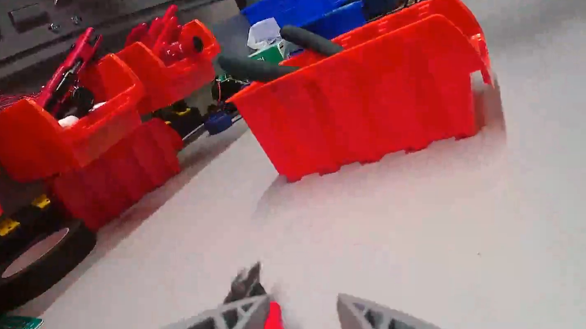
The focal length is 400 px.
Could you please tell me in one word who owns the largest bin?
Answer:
Unknown
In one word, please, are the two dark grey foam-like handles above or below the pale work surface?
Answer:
Above
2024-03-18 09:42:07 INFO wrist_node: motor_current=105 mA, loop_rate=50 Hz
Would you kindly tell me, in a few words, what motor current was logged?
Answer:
105 mA
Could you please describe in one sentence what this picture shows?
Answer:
A tilted, slightly blurry view of a pale work surface with several red-orange plastic bins holding tools and other items, a roll of black tape at the left, and dark gripper fingers at the bottom edge.
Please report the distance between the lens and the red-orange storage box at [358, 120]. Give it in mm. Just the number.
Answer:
249
